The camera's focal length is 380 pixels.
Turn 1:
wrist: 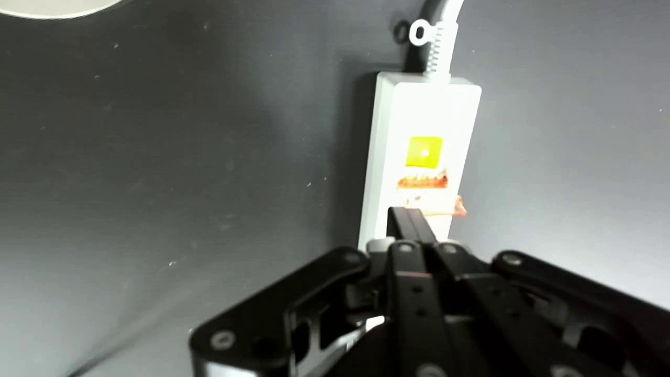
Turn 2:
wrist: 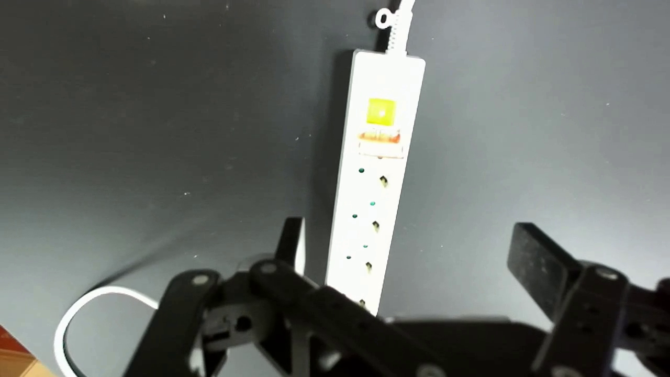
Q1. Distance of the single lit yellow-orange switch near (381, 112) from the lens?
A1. 0.282m.

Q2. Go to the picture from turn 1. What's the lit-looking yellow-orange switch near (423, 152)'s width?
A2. 0.020m.

